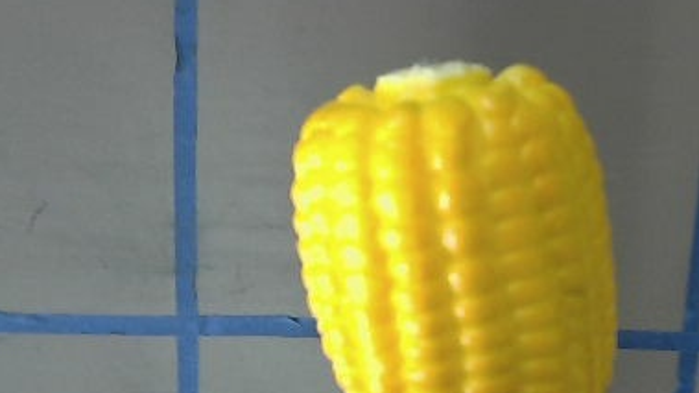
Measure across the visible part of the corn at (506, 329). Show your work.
Real span: about 4.8 cm
Edge pixels: (326, 351), (615, 317)
Span in pixels = sqrt((615 - 326)^2 + (351 - 317)^2) = 291 px
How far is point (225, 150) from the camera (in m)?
0.388
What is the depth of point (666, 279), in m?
0.401
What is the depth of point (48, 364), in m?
0.405
